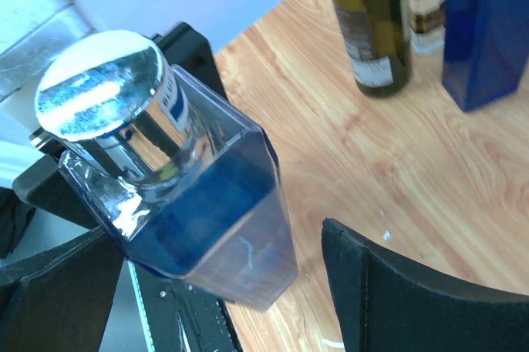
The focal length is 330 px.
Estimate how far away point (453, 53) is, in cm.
35.9
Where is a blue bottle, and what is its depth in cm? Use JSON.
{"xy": [168, 167], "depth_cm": 8.8}
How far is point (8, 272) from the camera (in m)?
0.086
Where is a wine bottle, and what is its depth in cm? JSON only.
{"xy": [372, 19], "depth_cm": 34.3}
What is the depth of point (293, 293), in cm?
41.4
